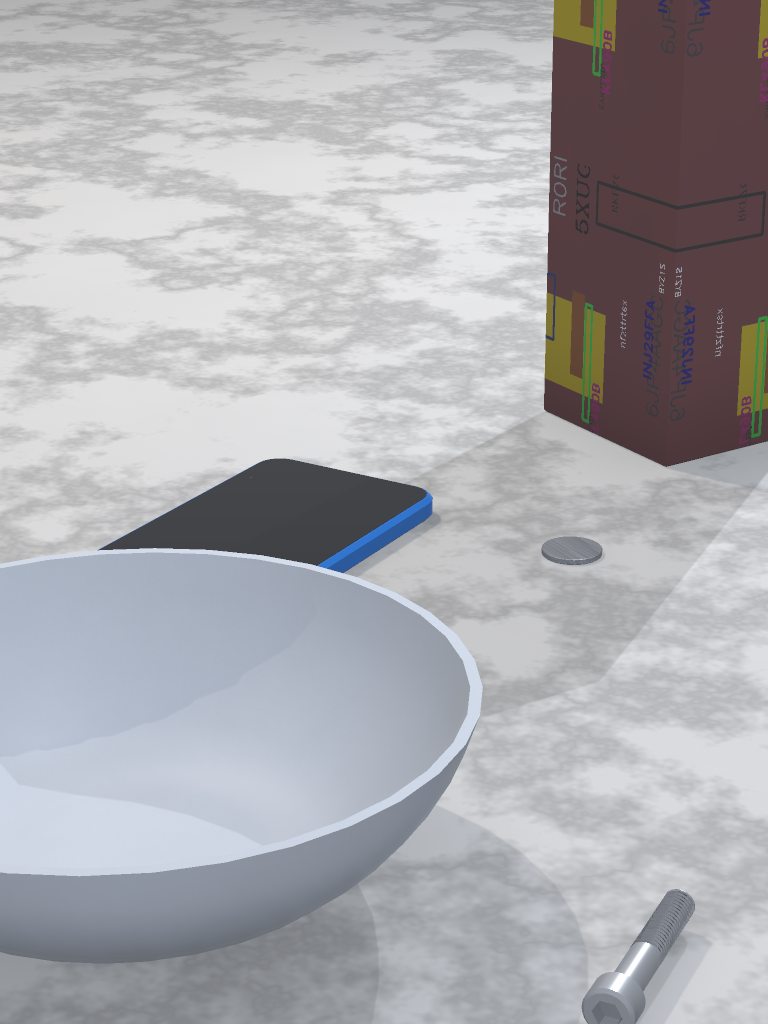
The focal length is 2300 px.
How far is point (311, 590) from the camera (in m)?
0.62
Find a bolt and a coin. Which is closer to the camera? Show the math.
Bolt: pixel (638, 964), depth ≈ 51.5 cm
Coin: pixel (572, 550), depth ≈ 75.5 cm
Comparison: 51.5 < 75.5
Closer to the camera: bolt
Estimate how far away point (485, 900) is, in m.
0.56
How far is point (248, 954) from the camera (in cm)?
53.7
